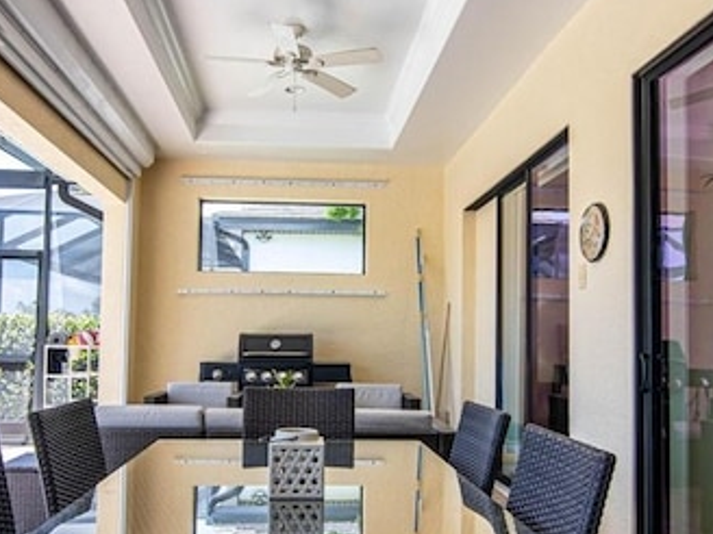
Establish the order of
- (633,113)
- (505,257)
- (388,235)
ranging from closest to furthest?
(633,113)
(505,257)
(388,235)

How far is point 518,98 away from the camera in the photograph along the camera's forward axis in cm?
484

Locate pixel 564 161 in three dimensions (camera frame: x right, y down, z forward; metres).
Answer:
(1.26, -0.64, 4.31)

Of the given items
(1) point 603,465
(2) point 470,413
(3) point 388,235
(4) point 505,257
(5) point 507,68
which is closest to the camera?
(1) point 603,465

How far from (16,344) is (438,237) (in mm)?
4450

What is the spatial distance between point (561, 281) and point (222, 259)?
3.70m

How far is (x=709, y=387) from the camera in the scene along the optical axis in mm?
2826

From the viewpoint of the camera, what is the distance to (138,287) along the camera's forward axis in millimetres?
6741

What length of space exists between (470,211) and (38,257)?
4406mm

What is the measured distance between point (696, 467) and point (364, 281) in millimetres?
4411

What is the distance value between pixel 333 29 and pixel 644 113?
2.22 m

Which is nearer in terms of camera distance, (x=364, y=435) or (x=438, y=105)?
(x=364, y=435)

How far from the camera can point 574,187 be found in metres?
3.85

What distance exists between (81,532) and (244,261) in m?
5.63

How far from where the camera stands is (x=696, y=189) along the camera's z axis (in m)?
2.95

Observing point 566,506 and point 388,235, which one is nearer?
point 566,506

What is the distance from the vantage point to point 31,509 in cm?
289

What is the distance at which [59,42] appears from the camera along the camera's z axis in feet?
12.6

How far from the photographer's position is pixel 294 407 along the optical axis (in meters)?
3.05

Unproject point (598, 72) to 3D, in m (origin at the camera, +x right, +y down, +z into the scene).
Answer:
(1.22, -0.97, 3.59)

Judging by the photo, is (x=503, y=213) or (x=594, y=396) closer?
(x=594, y=396)

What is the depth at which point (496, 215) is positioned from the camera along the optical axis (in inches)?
235

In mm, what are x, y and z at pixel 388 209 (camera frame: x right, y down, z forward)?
(314, -578, 7142)
